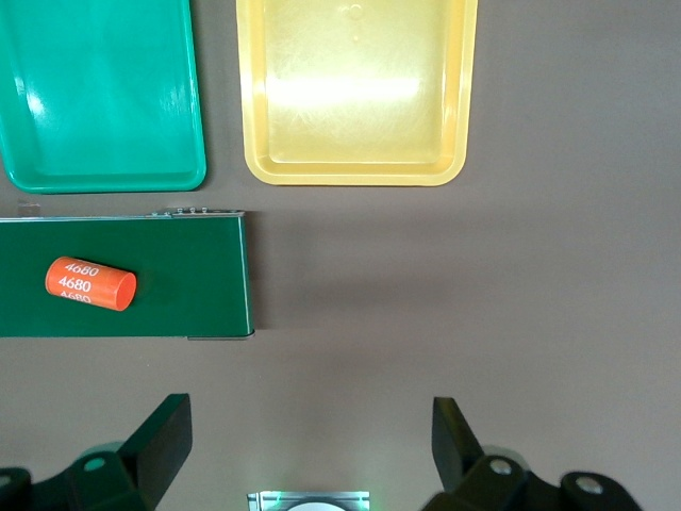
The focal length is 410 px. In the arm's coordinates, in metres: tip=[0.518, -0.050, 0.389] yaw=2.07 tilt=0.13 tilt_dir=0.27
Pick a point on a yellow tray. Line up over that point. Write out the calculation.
Yellow tray: at (355, 89)
Spot straight below the gripper: (340, 231)
Offset right in the image ≈ 0.022 m
Offset up in the image ≈ 0.174 m
Image right, in the arm's axes = (cos(yaw), sin(yaw)) = (cos(2.07), sin(2.07)) = (-0.479, 0.878)
Image up, in the arm's axes = (-sin(yaw), cos(yaw)) = (-0.878, -0.479)
Move = offset right × image right + offset up × image up = 0.022 × (-0.479, 0.878) + 0.174 × (-0.878, -0.479) = (-0.163, -0.064) m
New position = tip + move = (0.518, -0.050) + (-0.163, -0.064) = (0.355, -0.114) m
Length of the move = √((-0.163)² + (-0.064)²) = 0.175 m
Lined up to begin with (within 0.02 m)? 0.175 ≥ 0.02, so no
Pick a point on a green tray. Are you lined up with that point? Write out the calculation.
Green tray: at (187, 261)
Spot straight below the gripper: (340, 231)
Offset right in the image ≈ -0.181 m
Offset up in the image ≈ -0.023 m
Image right, in the arm's axes = (cos(yaw), sin(yaw)) = (cos(2.07), sin(2.07)) = (-0.479, 0.878)
Image up, in the arm's axes = (-sin(yaw), cos(yaw)) = (-0.878, -0.479)
Move = offset right × image right + offset up × image up = -0.181 × (-0.479, 0.878) + (-0.023) × (-0.878, -0.479) = (0.107, -0.148) m
New position = tip + move = (0.518, -0.050) + (0.107, -0.148) = (0.625, -0.198) m
Length of the move = √(0.107² + (-0.148)²) = 0.183 m
Lined up (within 0.02 m)? 0.183 ≥ 0.02, so no
